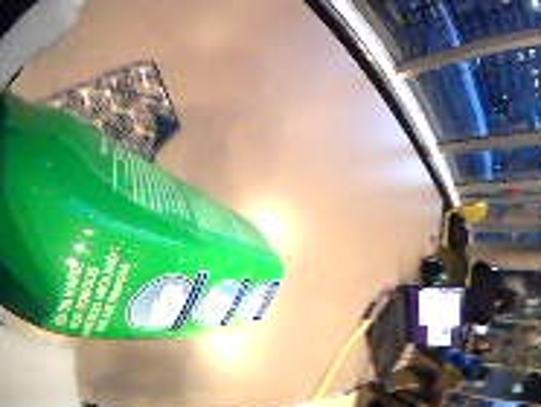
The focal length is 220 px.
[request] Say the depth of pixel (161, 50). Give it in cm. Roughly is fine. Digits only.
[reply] 28
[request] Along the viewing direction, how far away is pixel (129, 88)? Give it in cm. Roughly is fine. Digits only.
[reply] 26
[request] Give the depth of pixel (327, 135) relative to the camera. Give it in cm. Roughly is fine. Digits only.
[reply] 48
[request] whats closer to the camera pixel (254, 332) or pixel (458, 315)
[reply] pixel (254, 332)
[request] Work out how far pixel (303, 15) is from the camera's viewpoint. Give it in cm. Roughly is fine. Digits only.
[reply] 46
